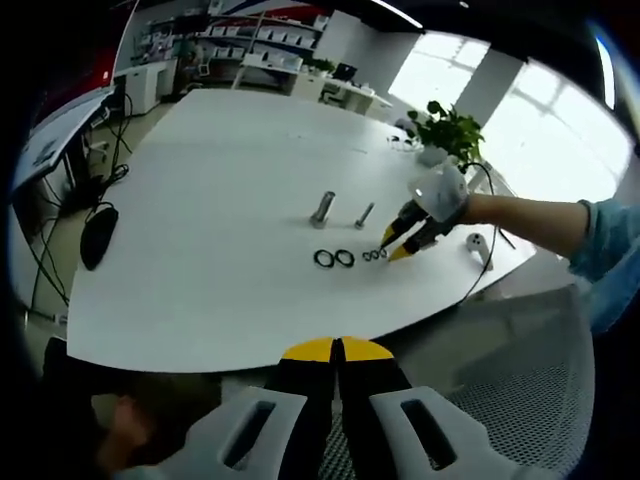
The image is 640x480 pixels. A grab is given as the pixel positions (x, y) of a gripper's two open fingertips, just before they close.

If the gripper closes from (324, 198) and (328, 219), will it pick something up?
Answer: Yes

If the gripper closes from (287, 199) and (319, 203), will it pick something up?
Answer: No

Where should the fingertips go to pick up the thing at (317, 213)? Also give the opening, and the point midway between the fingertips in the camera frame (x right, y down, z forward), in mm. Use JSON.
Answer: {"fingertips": [[308, 203], [340, 212]], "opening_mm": 57, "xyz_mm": [-15, -60, 355]}

